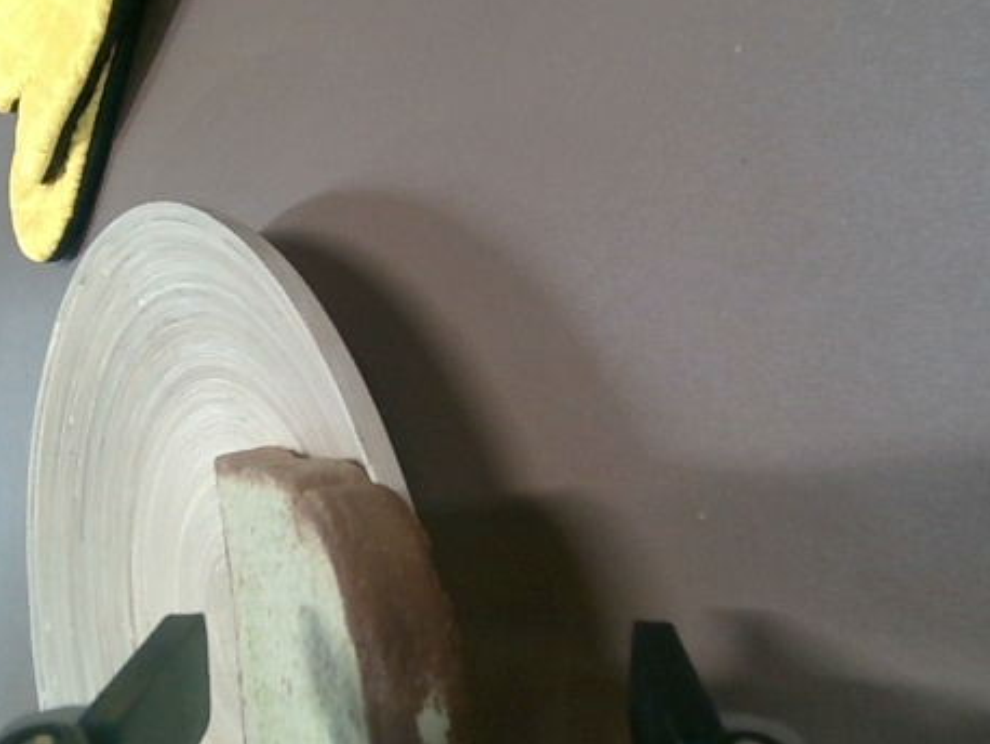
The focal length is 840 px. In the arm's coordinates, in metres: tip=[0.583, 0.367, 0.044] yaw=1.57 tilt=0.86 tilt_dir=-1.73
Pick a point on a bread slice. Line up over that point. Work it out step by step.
Bread slice: at (336, 658)
Where the gripper would land: (425, 654)
Gap right in the image ~ -0.001 m
Gap up in the image ~ 0.004 m
Image right, in the arm's axes = (cos(yaw), sin(yaw)) = (cos(1.57), sin(1.57)) = (0.001, 1.000)
Image up, in the arm's axes = (-sin(yaw), cos(yaw)) = (-1.000, 0.001)
Move = gap right * image right + gap up * image up = -0.001 * (0.001, 1.000) + 0.004 * (-1.000, 0.001) = (-0.004, -0.001) m
Target = tip + move = (0.583, 0.367) + (-0.004, -0.001) = (0.579, 0.366) m
Distance to move = sqrt((-0.004)**2 + (-0.001)**2) = 0.004 m
Lined up before the move (within 0.02 m)? 0.004 < 0.02, so yes
